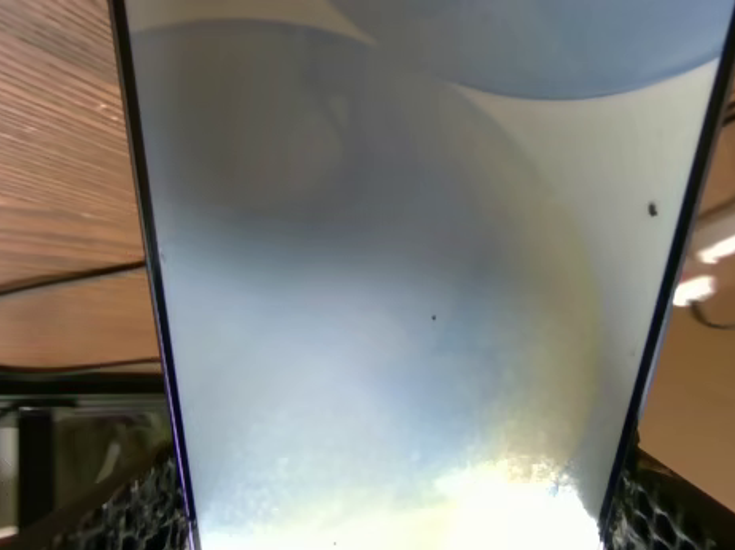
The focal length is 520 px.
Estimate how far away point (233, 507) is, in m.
0.092
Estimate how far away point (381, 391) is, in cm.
8.4
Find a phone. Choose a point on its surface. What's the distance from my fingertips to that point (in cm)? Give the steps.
Where the fingertips would meet: pixel (402, 469), depth: about 9.5 cm
Phone: pixel (422, 159), depth: about 7.0 cm
Forward = object depth - fingertip depth = 7.0 - 9.5 = -2.5 cm
Right of the fingertips: about 0.3 cm
Down from the fingertips: about -5.1 cm
Distance = sqrt(forward^2 + right^2 + down^2) = sqrt((-2.5)^2 + 0.3^2 + (-5.1)^2) = 5.7 cm
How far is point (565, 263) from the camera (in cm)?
7.5
